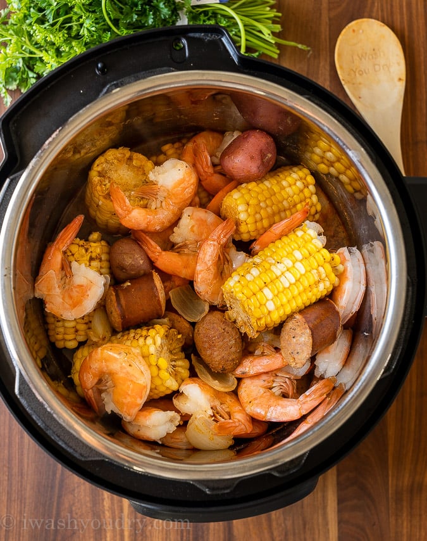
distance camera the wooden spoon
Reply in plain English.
The wooden spoon has a depth from the camera of 614 mm.
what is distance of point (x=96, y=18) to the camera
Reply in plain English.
Looking through the camera, point (x=96, y=18) is about 563 mm away.
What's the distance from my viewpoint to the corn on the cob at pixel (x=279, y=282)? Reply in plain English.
In this image, the depth of the corn on the cob at pixel (x=279, y=282) is roughly 529 mm.
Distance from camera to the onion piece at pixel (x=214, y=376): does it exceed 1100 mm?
No.
